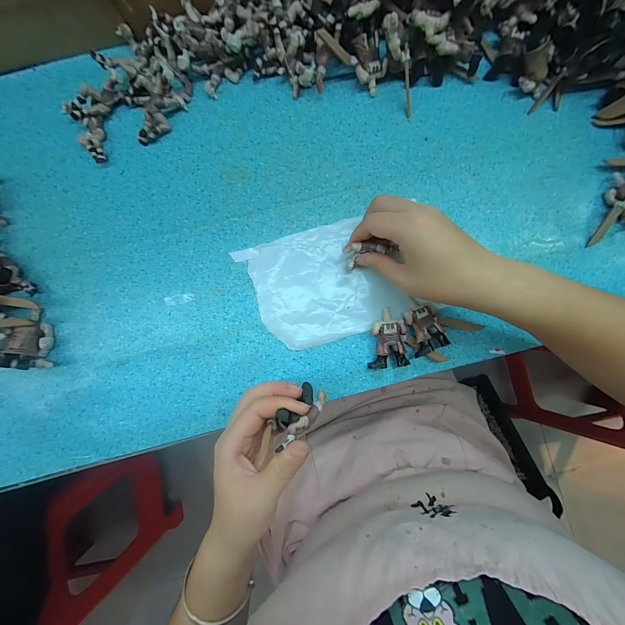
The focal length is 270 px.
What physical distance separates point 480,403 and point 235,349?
100.2 cm

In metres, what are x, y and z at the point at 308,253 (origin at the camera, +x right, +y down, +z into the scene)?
(-0.004, -0.062, 0.287)

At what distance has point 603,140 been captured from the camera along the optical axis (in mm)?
289

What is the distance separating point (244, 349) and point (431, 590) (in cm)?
22.9

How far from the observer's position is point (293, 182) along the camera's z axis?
290mm

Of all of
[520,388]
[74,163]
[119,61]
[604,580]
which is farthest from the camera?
[520,388]

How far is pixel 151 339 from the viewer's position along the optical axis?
282 millimetres

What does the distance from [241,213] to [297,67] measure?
15.4cm

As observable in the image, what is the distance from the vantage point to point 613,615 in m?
0.14

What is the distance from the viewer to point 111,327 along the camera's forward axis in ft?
0.92

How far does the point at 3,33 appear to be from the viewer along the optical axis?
264 millimetres

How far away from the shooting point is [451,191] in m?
0.29

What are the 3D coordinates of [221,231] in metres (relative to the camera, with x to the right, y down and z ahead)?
(-0.096, -0.086, 0.286)

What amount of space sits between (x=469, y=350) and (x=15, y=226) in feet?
1.61

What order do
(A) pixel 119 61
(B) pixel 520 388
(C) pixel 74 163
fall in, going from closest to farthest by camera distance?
1. (A) pixel 119 61
2. (C) pixel 74 163
3. (B) pixel 520 388

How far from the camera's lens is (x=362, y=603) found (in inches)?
6.84

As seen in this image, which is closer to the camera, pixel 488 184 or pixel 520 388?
pixel 488 184

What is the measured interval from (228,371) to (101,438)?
143 millimetres

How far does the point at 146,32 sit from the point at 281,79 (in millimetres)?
141

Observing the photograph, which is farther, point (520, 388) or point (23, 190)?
point (520, 388)

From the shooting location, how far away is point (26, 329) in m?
0.27

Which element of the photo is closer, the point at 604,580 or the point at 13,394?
the point at 604,580

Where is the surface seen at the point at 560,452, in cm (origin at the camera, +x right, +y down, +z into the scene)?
(86.9, 49.1, 95.3)
